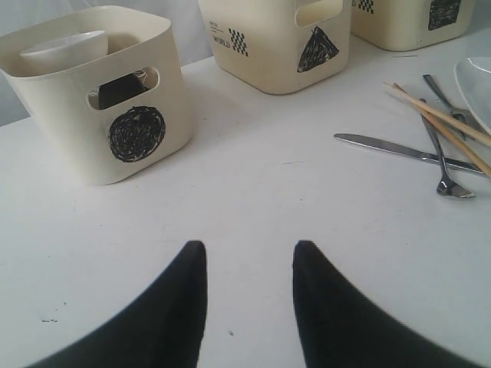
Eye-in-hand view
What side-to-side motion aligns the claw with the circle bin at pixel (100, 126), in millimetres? left 148
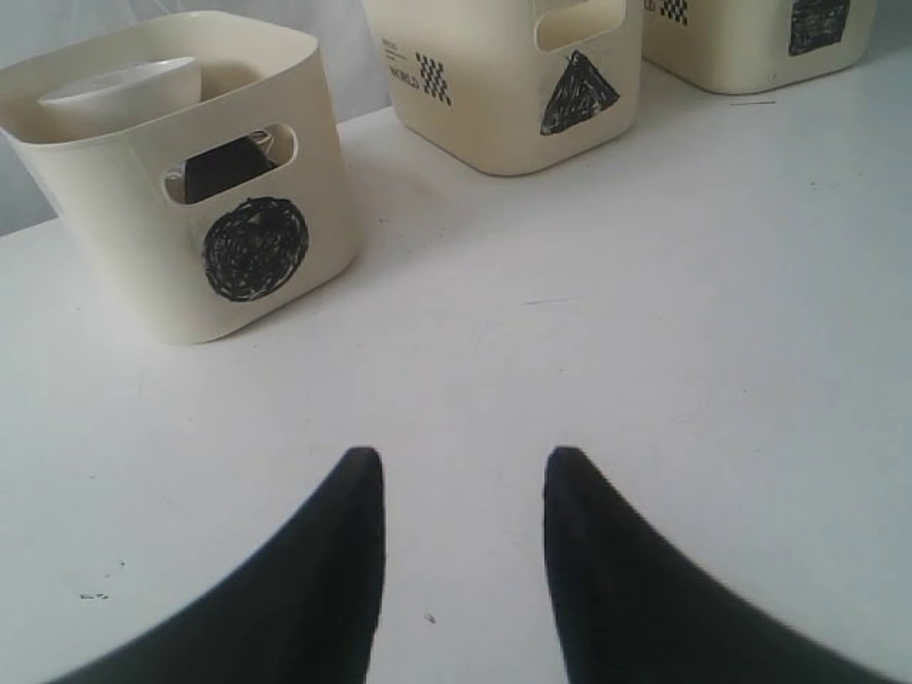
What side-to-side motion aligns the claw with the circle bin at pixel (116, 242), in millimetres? left 182
